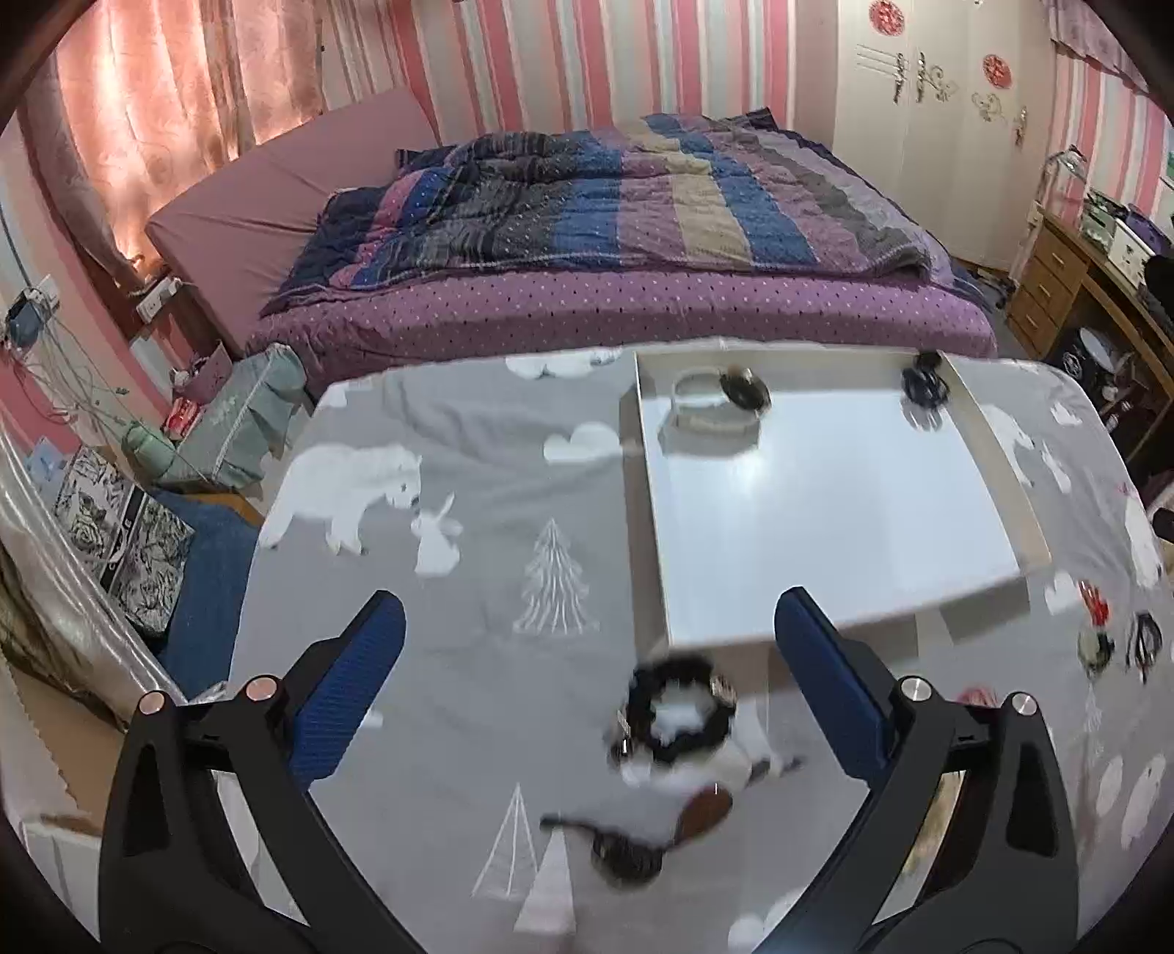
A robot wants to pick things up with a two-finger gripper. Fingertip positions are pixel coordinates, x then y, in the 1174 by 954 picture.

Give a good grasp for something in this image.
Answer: [[668, 393], [773, 417]]

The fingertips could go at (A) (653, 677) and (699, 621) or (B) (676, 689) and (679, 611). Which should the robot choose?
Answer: A

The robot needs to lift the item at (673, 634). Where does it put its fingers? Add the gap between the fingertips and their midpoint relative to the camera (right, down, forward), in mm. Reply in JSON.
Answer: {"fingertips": [[659, 673], [696, 627]], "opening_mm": 36, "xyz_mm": [53, 106, 246]}

